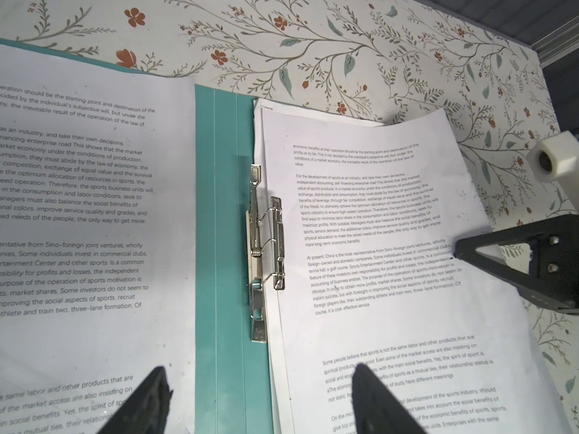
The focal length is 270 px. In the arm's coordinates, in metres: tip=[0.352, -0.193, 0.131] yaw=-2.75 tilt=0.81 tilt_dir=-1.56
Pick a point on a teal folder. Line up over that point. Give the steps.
Teal folder: at (233, 414)
Spot straight below the gripper: (199, 344)
Error right in the picture: about 0.028 m
Error up in the picture: about -0.046 m
Picture right, in the arm's axes = (cos(yaw), sin(yaw)) = (cos(-2.75), sin(-2.75)) = (-0.924, -0.382)
Picture up, in the arm's axes = (-sin(yaw), cos(yaw)) = (0.382, -0.924)
Move = error right * picture right + error up * picture up = 0.028 * (-0.924, -0.382) + (-0.046) * (0.382, -0.924) = (-0.043, 0.032) m
Target = tip + move = (0.352, -0.193) + (-0.043, 0.032) = (0.309, -0.161) m
Length of the move = sqrt((-0.043)^2 + 0.032^2) = 0.054 m
Lined up to begin with (within 0.02 m)? 0.054 >= 0.02, so no
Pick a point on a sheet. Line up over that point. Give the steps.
Sheet: at (33, 155)
Spot straight below the gripper: (199, 344)
Error right in the picture: about -0.116 m
Error up in the picture: about 0.117 m
Picture right, in the arm's axes = (cos(yaw), sin(yaw)) = (cos(-2.75), sin(-2.75)) = (-0.924, -0.382)
Picture up, in the arm's axes = (-sin(yaw), cos(yaw)) = (0.382, -0.924)
Move = error right * picture right + error up * picture up = -0.116 * (-0.924, -0.382) + 0.117 * (0.382, -0.924) = (0.152, -0.064) m
Target = tip + move = (0.352, -0.193) + (0.152, -0.064) = (0.504, -0.257) m
Length of the move = sqrt(0.152^2 + (-0.064)^2) = 0.165 m
Lined up to begin with (within 0.02 m)? 0.165 >= 0.02, so no
